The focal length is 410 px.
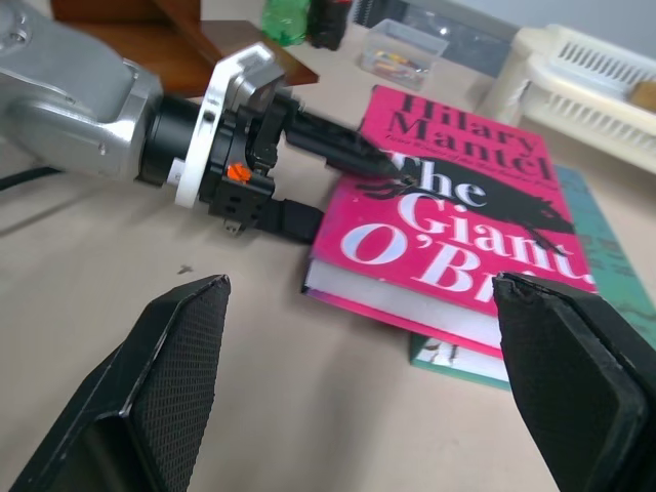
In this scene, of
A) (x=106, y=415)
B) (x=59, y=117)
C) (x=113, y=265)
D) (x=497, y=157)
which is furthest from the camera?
(x=497, y=157)

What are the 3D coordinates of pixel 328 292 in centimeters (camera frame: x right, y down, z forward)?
(0.4, 2.6, 22.0)

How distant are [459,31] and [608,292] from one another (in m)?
0.714

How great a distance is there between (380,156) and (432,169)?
5.8 cm

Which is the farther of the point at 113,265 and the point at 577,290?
the point at 113,265

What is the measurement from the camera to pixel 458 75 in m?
0.643

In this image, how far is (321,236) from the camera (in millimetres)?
212

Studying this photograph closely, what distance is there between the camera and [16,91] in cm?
16.6

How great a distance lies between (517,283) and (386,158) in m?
0.159

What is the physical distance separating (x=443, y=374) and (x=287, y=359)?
0.092 m

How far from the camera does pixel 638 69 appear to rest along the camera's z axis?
1.752 ft

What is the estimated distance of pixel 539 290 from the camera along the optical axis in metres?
0.082

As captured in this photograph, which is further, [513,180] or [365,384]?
[513,180]

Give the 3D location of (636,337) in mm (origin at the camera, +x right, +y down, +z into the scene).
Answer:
(51, 15, 65)

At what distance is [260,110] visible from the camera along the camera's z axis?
0.799 ft

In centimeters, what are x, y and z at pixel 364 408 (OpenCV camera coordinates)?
(2.3, 8.5, 20.8)

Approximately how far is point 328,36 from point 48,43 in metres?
0.440

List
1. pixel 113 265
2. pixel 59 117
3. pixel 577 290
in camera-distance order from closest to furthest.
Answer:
pixel 577 290 → pixel 59 117 → pixel 113 265

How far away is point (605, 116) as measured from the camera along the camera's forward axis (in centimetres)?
37.1

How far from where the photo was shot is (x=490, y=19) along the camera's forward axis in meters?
0.766

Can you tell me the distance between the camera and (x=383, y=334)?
0.243 meters

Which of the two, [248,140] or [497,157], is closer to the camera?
[248,140]

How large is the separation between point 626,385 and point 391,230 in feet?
0.556
